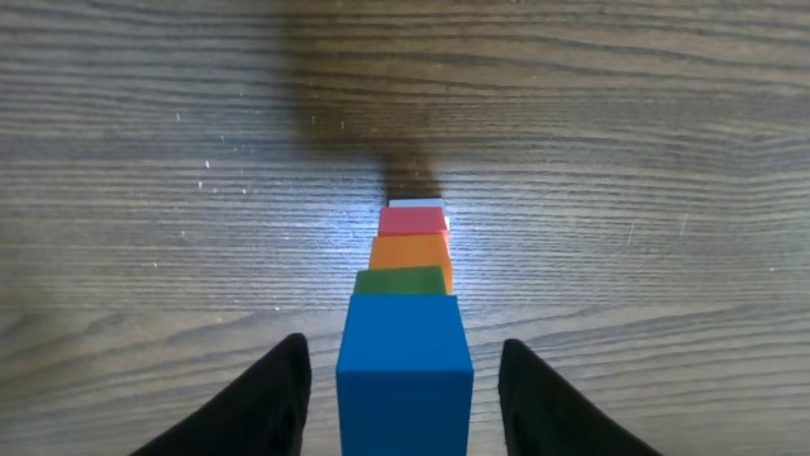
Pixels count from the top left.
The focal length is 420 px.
Query: What is the Euclidean distance from the gripper fingertips to the blue cube seen at <403, 362>, in cm? Tell me briefly.
Result: 2.2 cm.
